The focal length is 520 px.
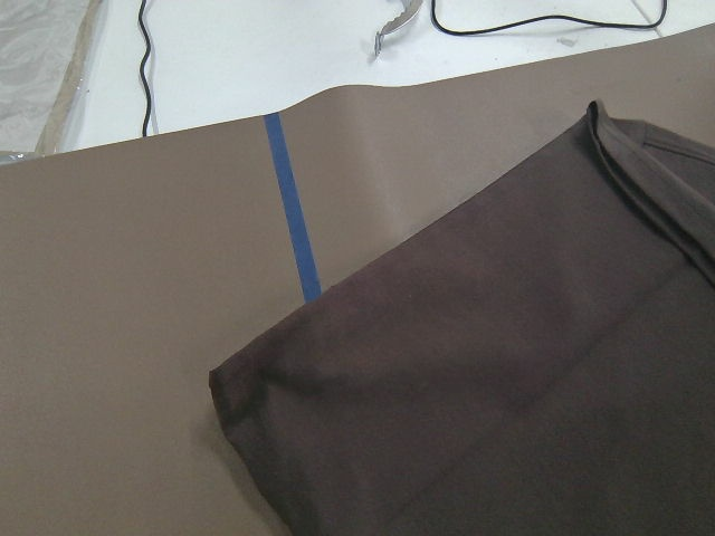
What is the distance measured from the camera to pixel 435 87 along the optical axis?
14.11 inches

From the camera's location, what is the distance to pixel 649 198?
0.302 metres

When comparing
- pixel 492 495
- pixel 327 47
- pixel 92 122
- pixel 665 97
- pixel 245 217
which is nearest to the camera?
pixel 492 495

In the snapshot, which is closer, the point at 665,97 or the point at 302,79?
the point at 665,97

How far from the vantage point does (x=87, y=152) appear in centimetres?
33.6

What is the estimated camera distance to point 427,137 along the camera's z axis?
1.109 feet

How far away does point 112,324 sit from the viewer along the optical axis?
0.281m

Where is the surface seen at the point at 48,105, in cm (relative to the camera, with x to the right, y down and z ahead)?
(-28.5, -15.3, 47.7)

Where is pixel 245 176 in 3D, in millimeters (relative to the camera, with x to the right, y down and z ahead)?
(-71, -59, 325)

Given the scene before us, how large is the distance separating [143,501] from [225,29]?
471 mm

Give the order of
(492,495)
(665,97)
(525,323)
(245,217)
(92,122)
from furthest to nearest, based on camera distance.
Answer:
(92,122) → (665,97) → (245,217) → (525,323) → (492,495)

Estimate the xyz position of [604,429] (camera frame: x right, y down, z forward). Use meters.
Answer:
(0.119, 0.076, 0.250)

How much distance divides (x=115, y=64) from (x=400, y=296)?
16.71 inches

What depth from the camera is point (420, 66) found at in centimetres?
51.5

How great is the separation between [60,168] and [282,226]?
0.151m

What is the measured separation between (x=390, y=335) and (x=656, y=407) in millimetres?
135

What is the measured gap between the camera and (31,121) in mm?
467

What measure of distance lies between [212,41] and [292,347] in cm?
41.0

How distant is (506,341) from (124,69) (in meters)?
0.461

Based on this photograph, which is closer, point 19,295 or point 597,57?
point 19,295

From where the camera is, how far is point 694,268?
29.3cm

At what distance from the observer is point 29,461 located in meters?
0.249
